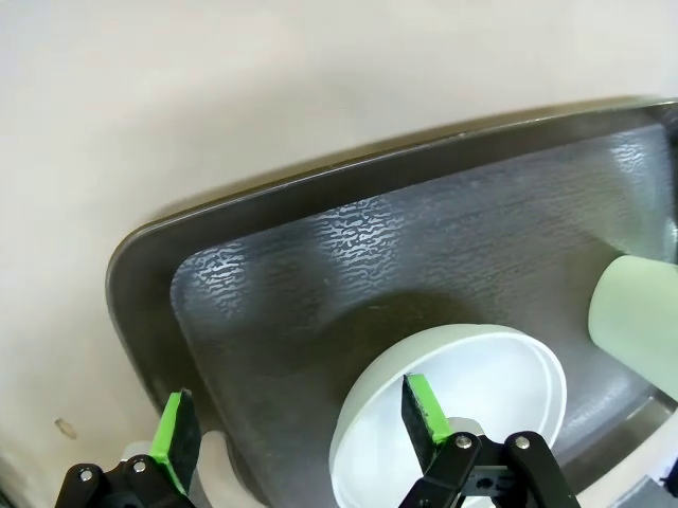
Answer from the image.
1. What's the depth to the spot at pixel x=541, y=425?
The spot at pixel x=541, y=425 appears at a camera distance of 161mm.
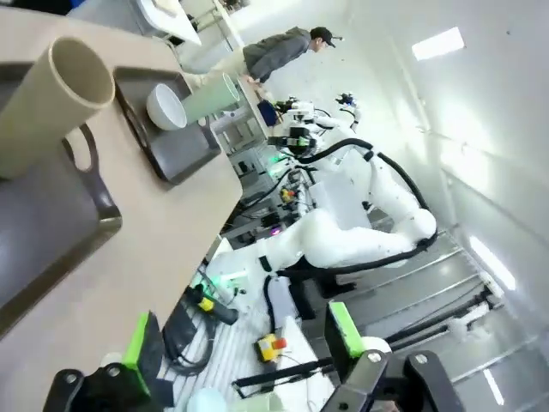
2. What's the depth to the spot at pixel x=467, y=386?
The spot at pixel x=467, y=386 appears at a camera distance of 2502mm.
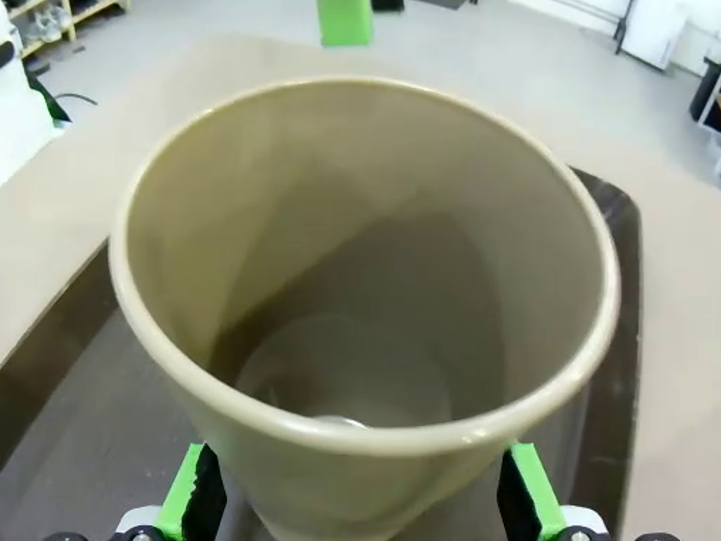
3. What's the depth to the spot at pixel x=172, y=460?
The spot at pixel x=172, y=460 appears at a camera distance of 207mm.
